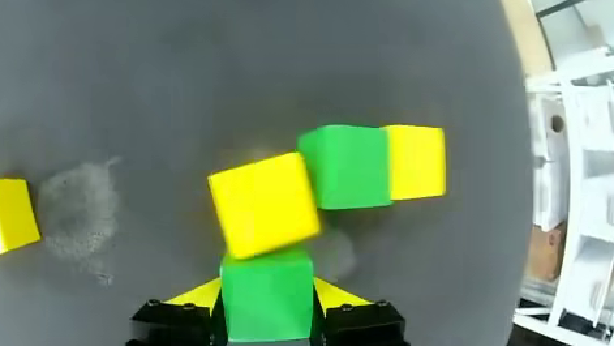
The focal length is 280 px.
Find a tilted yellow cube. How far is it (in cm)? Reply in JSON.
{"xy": [263, 205], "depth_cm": 8.8}
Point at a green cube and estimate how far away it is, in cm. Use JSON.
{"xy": [267, 328], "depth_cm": 8.6}
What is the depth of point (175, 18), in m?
0.107
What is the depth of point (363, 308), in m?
0.076
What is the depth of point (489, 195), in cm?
14.9
